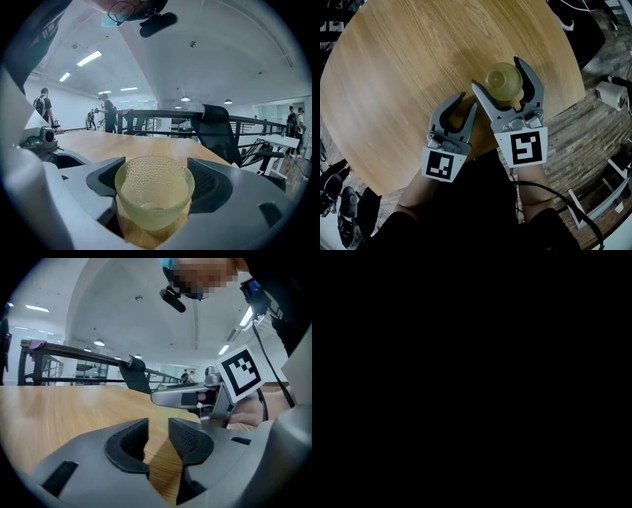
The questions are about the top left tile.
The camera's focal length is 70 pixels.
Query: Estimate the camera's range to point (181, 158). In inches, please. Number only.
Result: 11.5
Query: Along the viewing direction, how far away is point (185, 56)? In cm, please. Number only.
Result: 206.7
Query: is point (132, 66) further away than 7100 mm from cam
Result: no
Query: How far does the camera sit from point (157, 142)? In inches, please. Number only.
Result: 20.9
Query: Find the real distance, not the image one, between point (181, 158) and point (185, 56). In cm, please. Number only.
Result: 330.7
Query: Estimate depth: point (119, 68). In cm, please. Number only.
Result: 301.3
